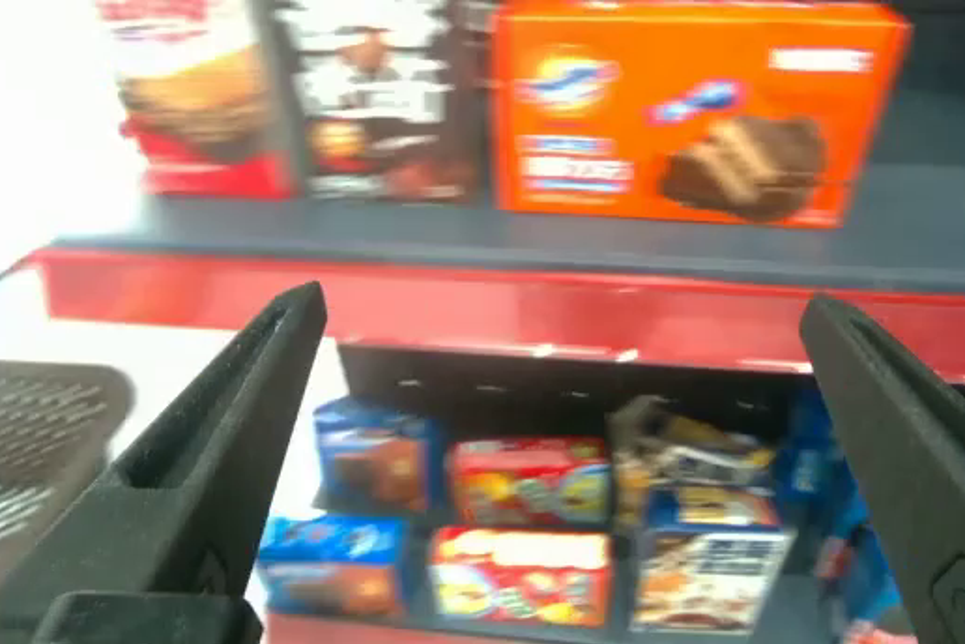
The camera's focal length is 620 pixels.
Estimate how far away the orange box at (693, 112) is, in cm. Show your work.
True size ≈ 17.0 cm
Endpoints: (494, 111), (877, 114)
Size in the image = √((877 - 494)² + (114 - 111)²) = 383 px
Distance from the camera = focal length × true size / size in the image = 620 × 17.0 / 383 = 27.5 cm
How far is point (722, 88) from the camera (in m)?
0.27
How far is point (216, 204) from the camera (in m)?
0.33
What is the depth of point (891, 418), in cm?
9.5
